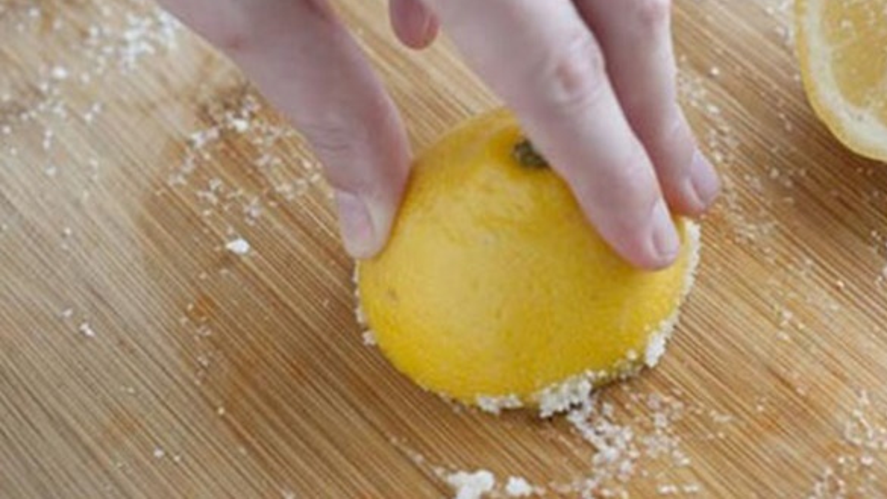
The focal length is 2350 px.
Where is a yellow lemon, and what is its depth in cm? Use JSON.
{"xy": [510, 279], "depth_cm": 42.5}
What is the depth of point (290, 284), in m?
0.463
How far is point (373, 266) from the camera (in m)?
0.442
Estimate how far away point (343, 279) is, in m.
0.464
